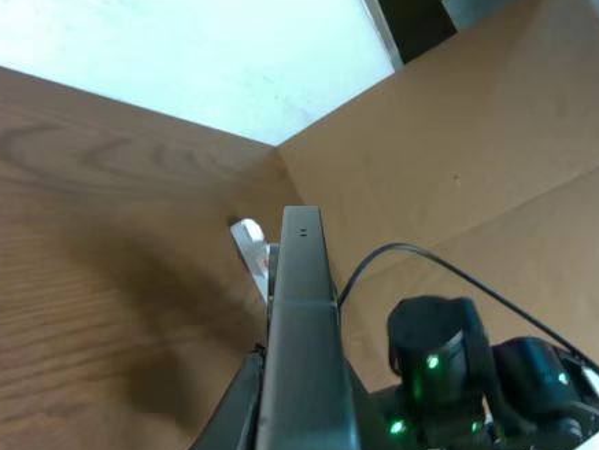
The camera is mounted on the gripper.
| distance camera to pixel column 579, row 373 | 0.35 meters |
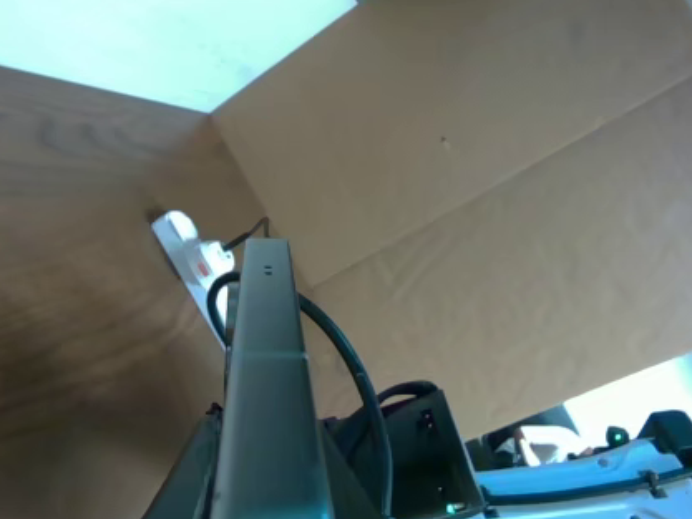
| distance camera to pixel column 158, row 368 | 0.54 meters |
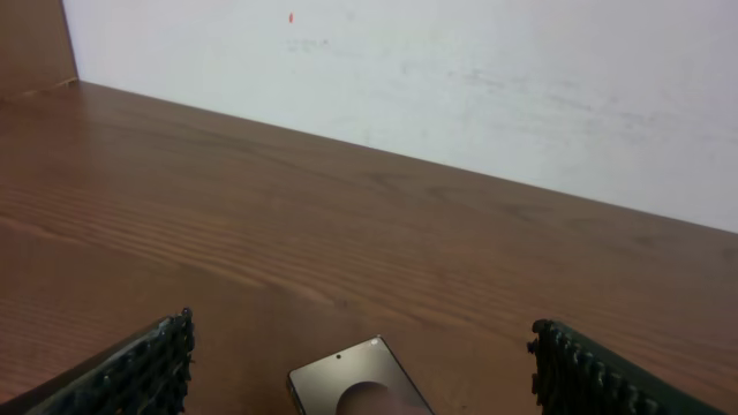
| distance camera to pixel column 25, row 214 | 0.33 meters |
